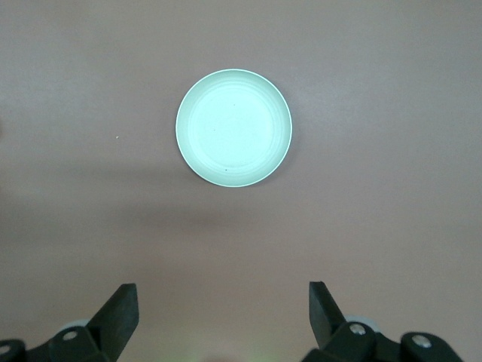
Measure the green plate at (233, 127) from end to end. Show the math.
Real size ≈ 22.5 cm
Opposite edges: (234, 69), (234, 187)
Size in pixels = 187 - 69 = 118 px
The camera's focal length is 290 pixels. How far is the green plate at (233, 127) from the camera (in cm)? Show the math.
Distance from the camera = focal length * real size / size in pixels = 290 * 22.5 / 118 = 55.3 cm
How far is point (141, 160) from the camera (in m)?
0.599
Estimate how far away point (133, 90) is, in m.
0.577
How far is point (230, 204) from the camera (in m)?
0.607
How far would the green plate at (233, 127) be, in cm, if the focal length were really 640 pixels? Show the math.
Distance from the camera = focal length * real size / size in pixels = 640 * 22.5 / 118 = 122.0 cm
